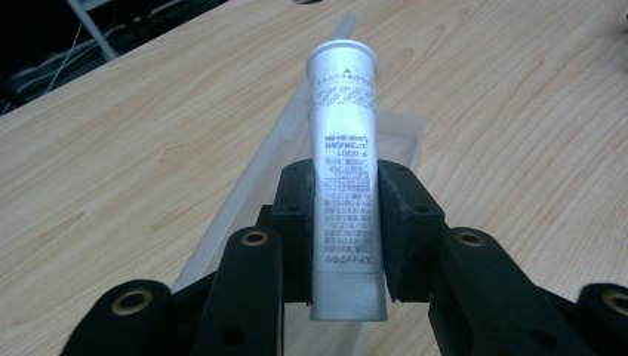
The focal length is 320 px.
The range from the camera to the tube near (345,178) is ten centimetres.
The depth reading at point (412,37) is thirty centimetres.
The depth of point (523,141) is twenty-one centimetres.
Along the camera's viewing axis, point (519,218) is eighteen centimetres out.
